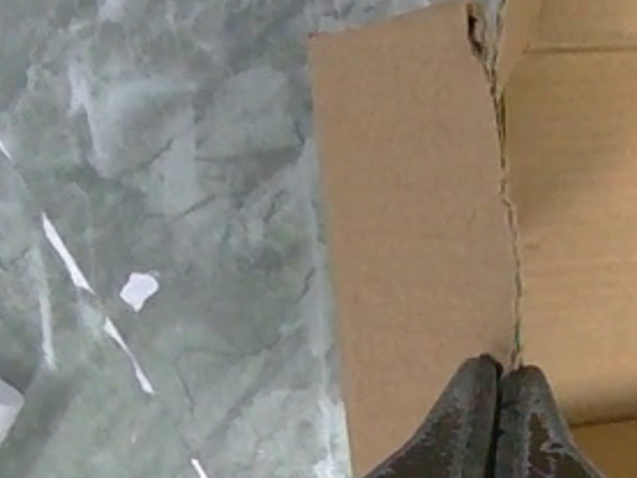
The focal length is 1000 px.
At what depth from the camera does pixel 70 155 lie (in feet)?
0.698

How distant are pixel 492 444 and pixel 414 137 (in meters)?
0.075

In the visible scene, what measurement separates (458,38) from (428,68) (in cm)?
1.1

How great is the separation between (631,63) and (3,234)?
0.133m

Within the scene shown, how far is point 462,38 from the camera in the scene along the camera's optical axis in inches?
6.06

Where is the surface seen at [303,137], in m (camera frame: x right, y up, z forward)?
(-0.002, 0.021, 0.217)

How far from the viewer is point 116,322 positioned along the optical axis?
21.7cm

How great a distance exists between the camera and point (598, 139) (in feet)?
0.697

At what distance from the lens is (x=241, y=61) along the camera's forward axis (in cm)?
21.5

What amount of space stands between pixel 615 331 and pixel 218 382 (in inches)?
3.46

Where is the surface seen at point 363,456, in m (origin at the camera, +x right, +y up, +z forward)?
(0.010, -0.046, 0.213)

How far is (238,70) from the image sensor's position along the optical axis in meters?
0.215

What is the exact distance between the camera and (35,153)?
0.696 feet

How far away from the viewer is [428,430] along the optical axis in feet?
0.367

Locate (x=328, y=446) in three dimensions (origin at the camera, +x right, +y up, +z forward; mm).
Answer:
(3, -46, 224)

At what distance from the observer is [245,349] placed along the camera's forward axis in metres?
0.220
